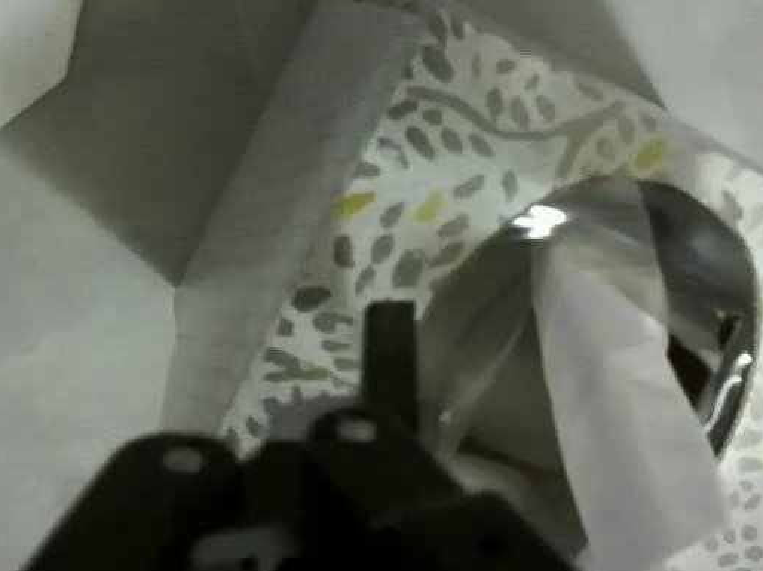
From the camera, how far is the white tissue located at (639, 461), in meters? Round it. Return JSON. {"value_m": 0.15}
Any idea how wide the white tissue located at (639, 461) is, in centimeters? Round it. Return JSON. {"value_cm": 2}
